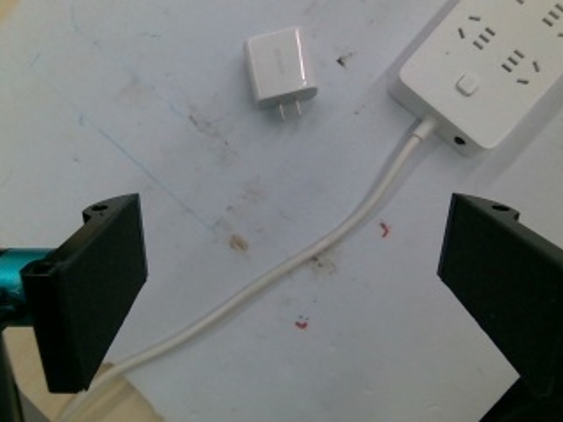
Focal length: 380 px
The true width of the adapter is 4.4 cm.
